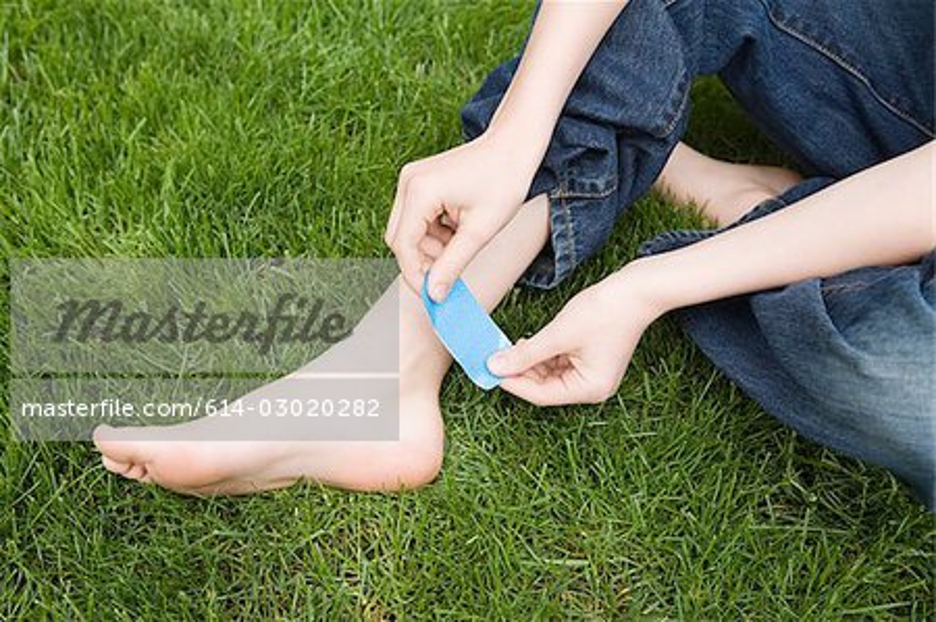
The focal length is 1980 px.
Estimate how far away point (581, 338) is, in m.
1.227
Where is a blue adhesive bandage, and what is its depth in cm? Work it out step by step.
Position in the image: (466, 331)
Endpoints: (427, 275), (496, 385)
Span in pixels = √((496 − 427)² + (385 − 275)²) = 130 px
Physical span ≈ 8.2 cm
Depth = focal length × physical span / span in pixels = 1980 × 8.2 / 130 = 124.9 cm
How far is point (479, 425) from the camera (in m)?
1.300
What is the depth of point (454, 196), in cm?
122.2
